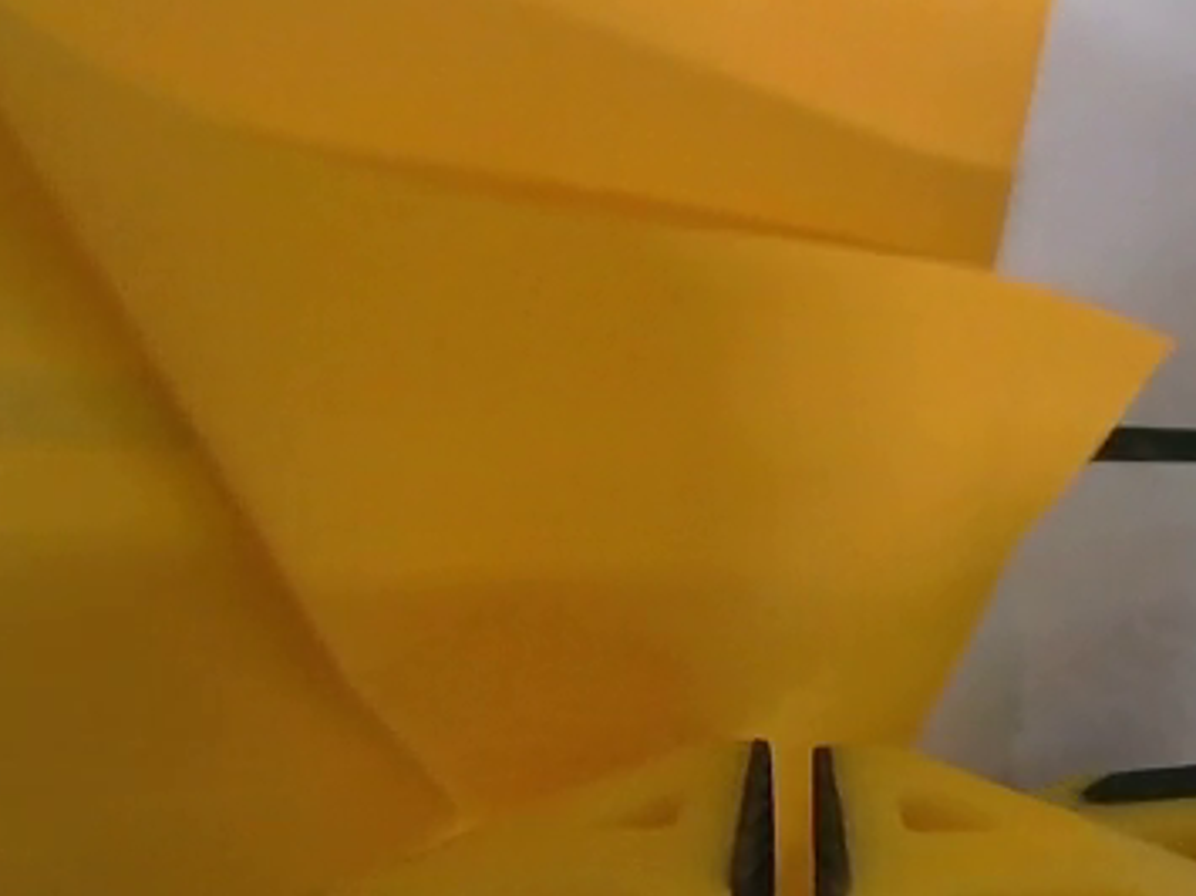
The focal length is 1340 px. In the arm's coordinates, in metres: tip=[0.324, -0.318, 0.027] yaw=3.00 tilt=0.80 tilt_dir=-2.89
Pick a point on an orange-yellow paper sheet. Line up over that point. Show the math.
Orange-yellow paper sheet: pixel (372, 8)
Where the gripper would land: (659, 726)
Offset right in the image ≈ -0.020 m
Offset up in the image ≈ 0.055 m
Image right, in the arm's axes = (cos(yaw), sin(yaw)) = (cos(3.00), sin(3.00)) = (-0.990, 0.141)
Image up, in the arm's axes = (-sin(yaw), cos(yaw)) = (-0.141, -0.990)
Move = offset right × image right + offset up × image up = -0.020 × (-0.990, 0.141) + 0.055 × (-0.141, -0.990) = (0.012, -0.057) m
New position = tip + move = (0.324, -0.318) + (0.012, -0.057) = (0.336, -0.375) m
Length of the move = √(0.012² + (-0.057)²) = 0.058 m
Already lined up (within 0.02 m)? 0.058 ≥ 0.02, so no
